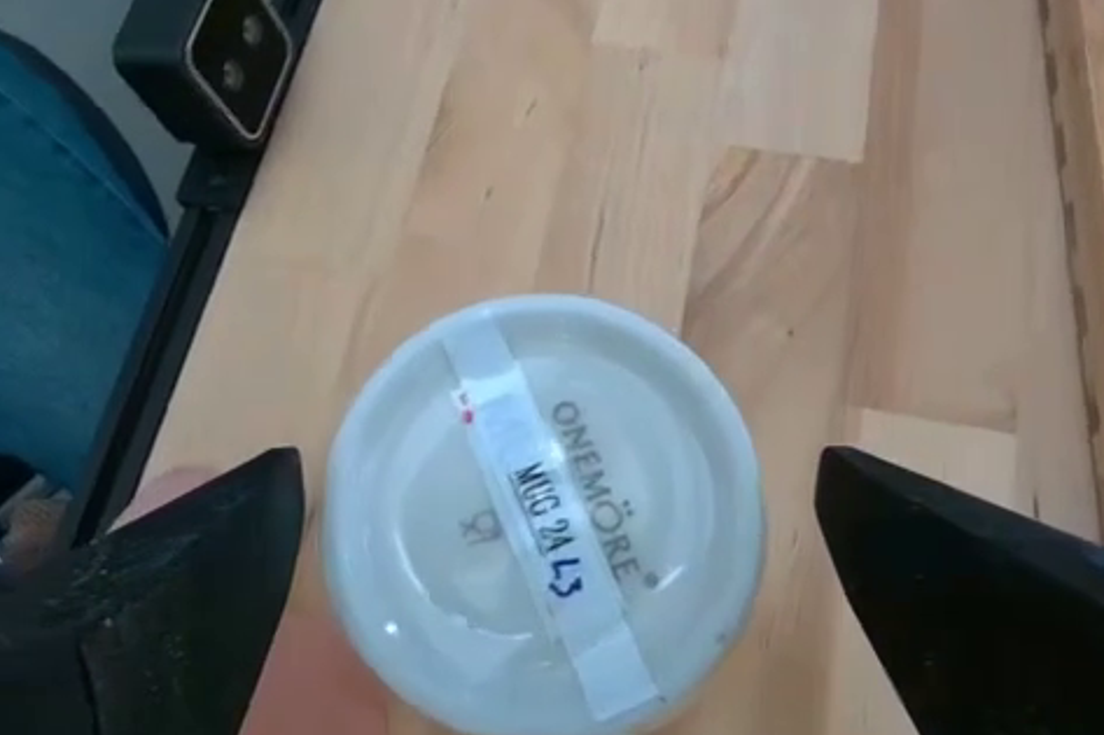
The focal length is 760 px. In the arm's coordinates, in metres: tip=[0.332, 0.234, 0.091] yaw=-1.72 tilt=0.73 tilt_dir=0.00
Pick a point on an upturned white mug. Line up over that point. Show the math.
Upturned white mug: pixel (547, 514)
Going straight down, the gripper lands at: (572, 472)
Offset right in the image ≈ -0.003 m
Offset up in the image ≈ -0.006 m
Image right, in the arm's axes = (cos(yaw), sin(yaw)) = (cos(-1.72), sin(-1.72)) = (-0.149, -0.989)
Image up, in the arm's axes = (-sin(yaw), cos(yaw)) = (0.989, -0.149)
Move = offset right × image right + offset up × image up = -0.003 × (-0.149, -0.989) + (-0.006) × (0.989, -0.149) = (-0.005, 0.004) m
Goal = tip + move = (0.332, 0.234) + (-0.005, 0.004) = (0.327, 0.238) m
Distance to move = √((-0.005)² + 0.004²) = 0.006 m
Lined up already (within 0.02 m)? 0.006 < 0.02, so yes
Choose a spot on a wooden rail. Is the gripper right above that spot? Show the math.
Wooden rail: pixel (1098, 225)
Going straight down, the gripper lands at: (572, 472)
Offset right in the image ≈ 0.142 m
Offset up in the image ≈ 0.082 m
Image right, in the arm's axes = (cos(yaw), sin(yaw)) = (cos(-1.72), sin(-1.72)) = (-0.149, -0.989)
Image up, in the arm's axes = (-sin(yaw), cos(yaw)) = (0.989, -0.149)
Move = offset right × image right + offset up × image up = 0.142 × (-0.149, -0.989) + 0.082 × (0.989, -0.149) = (0.060, -0.153) m
Goal = tip + move = (0.332, 0.234) + (0.060, -0.153) = (0.392, 0.081) m
Distance to move = √(0.060² + (-0.153)²) = 0.164 m
Lined up (within 0.02 m)? 0.164 ≥ 0.02, so no
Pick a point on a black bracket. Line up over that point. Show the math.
Black bracket: pixel (236, 26)
Going straight down, the gripper lands at: (572, 472)
Offset right in the image ≈ -0.102 m
Offset up in the image ≈ 0.153 m
Image right, in the arm's axes = (cos(yaw), sin(yaw)) = (cos(-1.72), sin(-1.72)) = (-0.149, -0.989)
Image up, in the arm's axes = (-sin(yaw), cos(yaw)) = (0.989, -0.149)
Move = offset right × image right + offset up × image up = -0.102 × (-0.149, -0.989) + 0.153 × (0.989, -0.149) = (0.167, 0.078) m
Goal = tip + move = (0.332, 0.234) + (0.167, 0.078) = (0.499, 0.312) m
Distance to move = √(0.167² + 0.078²) = 0.184 m
Lined up already (within 0.02 m)? 0.184 ≥ 0.02, so no
